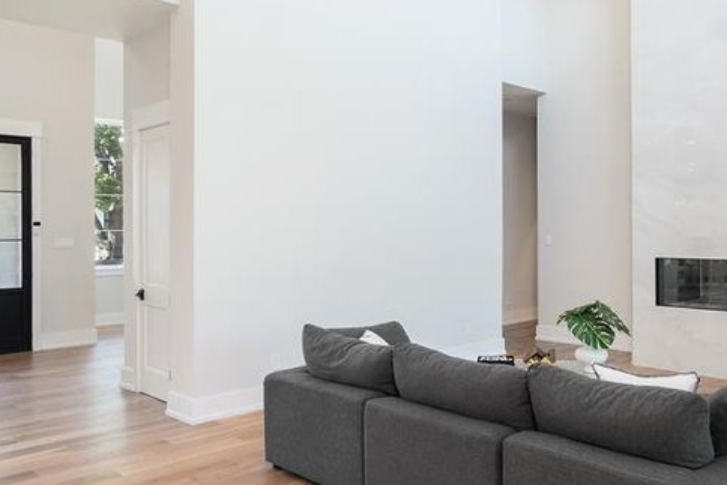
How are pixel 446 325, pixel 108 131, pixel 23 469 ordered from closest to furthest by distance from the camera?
pixel 23 469 → pixel 446 325 → pixel 108 131

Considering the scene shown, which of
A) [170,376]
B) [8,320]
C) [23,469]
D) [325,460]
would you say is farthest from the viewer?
[8,320]

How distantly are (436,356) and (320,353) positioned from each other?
79cm

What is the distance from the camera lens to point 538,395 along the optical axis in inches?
106

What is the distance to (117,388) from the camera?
20.5 ft

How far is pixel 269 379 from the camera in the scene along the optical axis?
155 inches

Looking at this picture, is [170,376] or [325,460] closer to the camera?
[325,460]

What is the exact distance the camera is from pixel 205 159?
5.07 meters

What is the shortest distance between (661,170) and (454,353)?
8.72 ft

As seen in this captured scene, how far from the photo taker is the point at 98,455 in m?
4.48

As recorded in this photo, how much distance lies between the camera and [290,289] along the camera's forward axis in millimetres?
5585

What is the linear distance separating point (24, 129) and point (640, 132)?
21.5 ft

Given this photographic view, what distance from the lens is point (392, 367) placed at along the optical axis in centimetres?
336

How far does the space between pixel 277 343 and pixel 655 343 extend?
135 inches

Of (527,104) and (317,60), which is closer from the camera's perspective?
(317,60)

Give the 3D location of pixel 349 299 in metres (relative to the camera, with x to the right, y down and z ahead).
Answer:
(-0.10, 0.48, 5.99)

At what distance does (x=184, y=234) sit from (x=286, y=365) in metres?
1.29

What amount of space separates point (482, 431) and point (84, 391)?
441cm

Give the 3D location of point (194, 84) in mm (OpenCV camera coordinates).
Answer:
(-1172, -1127, 5011)

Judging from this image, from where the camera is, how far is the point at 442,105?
666 centimetres

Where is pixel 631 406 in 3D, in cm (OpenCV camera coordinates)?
(95, 58, 236)

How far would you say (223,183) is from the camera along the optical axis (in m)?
5.16

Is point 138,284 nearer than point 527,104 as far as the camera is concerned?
Yes
